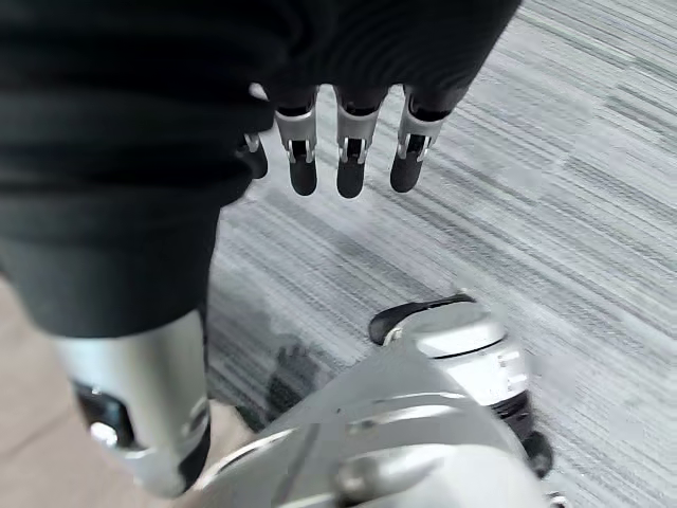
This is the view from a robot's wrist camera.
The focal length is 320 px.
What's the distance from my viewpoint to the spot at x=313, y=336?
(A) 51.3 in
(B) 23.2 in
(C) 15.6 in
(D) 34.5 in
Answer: B
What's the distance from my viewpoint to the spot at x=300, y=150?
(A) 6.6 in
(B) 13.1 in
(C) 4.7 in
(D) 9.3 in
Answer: A
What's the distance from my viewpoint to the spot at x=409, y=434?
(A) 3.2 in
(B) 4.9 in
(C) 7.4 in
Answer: B
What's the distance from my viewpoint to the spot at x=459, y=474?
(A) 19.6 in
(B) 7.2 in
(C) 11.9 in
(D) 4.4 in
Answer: D
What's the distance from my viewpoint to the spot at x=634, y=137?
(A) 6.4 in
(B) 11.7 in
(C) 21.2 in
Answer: C
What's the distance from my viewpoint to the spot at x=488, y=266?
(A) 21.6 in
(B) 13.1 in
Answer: A
